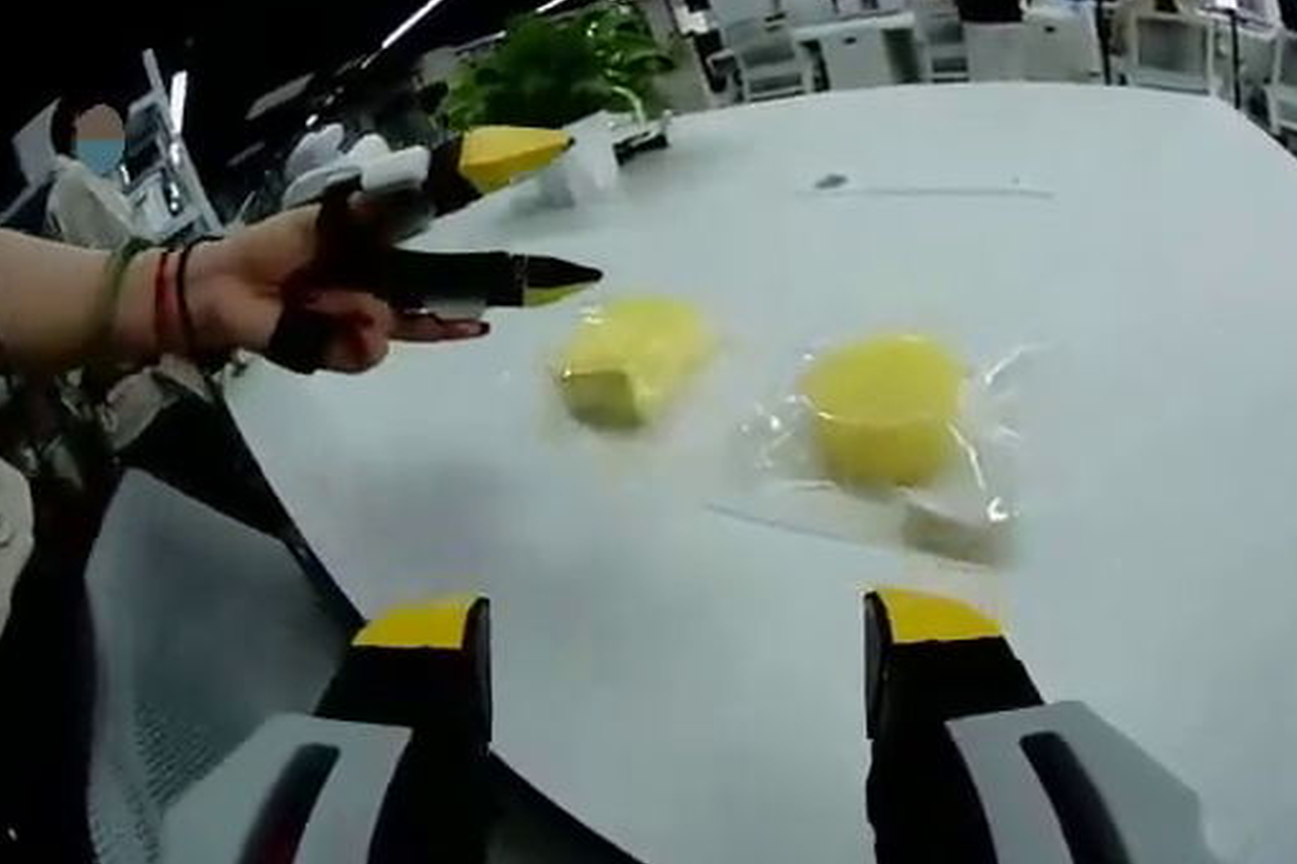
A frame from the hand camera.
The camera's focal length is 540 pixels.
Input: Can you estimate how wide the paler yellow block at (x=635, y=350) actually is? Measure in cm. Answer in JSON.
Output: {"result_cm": 10.5}
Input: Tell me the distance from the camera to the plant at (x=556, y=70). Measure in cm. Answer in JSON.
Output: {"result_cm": 71.4}
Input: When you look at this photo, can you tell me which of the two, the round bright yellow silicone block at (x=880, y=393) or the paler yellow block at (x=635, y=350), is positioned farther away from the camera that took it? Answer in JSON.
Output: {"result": "paler yellow block"}
